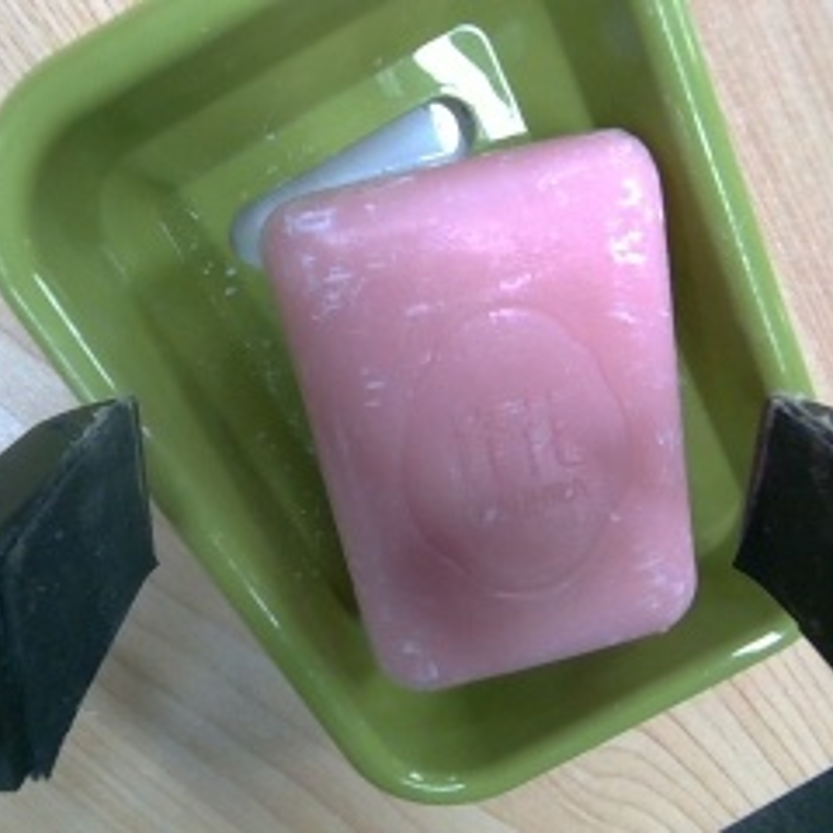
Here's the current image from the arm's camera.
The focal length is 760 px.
the pink soap bar distance from lens (inches) ... 3
max dimension of the pink soap bar (inches) ... 3
depth reading for the green soap dish (inches) ... 4
